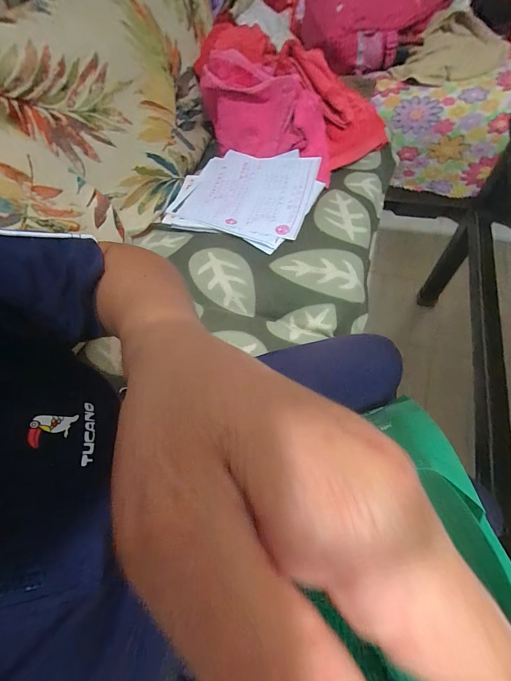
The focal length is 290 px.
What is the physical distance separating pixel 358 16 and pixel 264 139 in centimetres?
51.3

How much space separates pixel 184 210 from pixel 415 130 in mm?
720

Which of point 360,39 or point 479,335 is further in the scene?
point 360,39

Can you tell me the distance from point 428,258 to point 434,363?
38.2 cm

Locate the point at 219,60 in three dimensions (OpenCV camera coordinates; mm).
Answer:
(-89, -682, 709)

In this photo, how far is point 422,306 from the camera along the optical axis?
0.996 metres

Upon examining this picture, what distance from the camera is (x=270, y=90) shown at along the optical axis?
666 millimetres

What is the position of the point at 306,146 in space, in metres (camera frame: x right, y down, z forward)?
(0.114, -0.438, 0.658)

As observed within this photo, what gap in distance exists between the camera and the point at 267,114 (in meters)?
0.728

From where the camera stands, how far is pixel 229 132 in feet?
2.607

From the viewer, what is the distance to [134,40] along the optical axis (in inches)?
24.54

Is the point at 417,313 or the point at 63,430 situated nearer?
the point at 63,430

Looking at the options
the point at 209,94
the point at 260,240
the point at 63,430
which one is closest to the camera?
the point at 63,430

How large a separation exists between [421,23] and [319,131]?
572 mm

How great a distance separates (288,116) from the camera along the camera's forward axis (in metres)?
0.654

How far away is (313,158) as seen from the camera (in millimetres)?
656

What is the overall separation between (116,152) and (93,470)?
0.703 m

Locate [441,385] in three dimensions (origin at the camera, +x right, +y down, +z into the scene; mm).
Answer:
(687, 167, 1074)

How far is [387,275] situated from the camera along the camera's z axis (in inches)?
43.46

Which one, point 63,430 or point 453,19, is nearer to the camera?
point 63,430

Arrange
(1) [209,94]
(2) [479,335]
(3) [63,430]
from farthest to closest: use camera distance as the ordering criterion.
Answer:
(1) [209,94]
(2) [479,335]
(3) [63,430]

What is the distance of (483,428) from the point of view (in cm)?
48.0

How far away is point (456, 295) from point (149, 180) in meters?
0.951
